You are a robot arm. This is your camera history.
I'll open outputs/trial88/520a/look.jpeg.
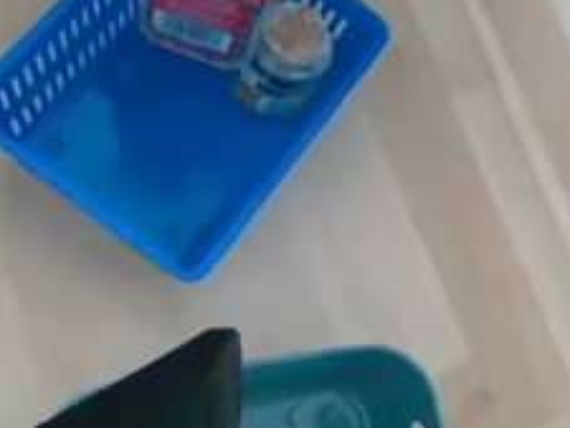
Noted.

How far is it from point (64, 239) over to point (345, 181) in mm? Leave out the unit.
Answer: 136
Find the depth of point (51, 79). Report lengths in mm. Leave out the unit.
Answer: 374
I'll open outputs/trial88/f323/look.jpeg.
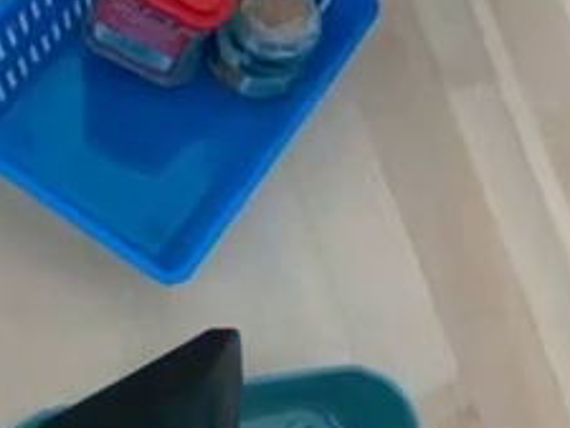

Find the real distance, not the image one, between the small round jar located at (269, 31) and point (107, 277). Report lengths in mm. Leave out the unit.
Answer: 122
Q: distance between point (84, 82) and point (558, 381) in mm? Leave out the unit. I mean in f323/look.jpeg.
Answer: 263
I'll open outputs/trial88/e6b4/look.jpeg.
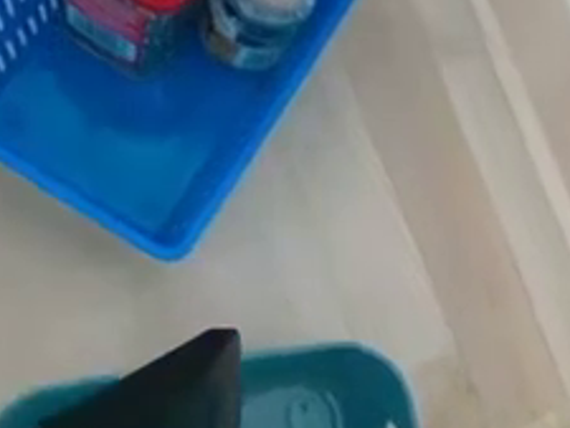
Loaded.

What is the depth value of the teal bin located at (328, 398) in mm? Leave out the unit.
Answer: 359
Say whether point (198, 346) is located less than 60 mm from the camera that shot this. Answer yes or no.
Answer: no
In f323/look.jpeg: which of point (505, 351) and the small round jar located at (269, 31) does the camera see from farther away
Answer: point (505, 351)
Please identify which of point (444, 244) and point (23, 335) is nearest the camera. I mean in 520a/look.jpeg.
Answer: point (23, 335)
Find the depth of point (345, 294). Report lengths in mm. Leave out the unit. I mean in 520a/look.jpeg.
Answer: 402
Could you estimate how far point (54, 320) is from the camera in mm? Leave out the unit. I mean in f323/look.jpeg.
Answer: 349
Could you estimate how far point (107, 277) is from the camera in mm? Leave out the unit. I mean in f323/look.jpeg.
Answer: 358
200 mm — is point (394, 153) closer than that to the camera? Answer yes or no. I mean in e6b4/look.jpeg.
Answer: no
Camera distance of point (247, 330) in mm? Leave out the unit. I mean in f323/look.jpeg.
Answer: 366
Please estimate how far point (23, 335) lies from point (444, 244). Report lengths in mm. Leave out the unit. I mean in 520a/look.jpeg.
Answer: 203
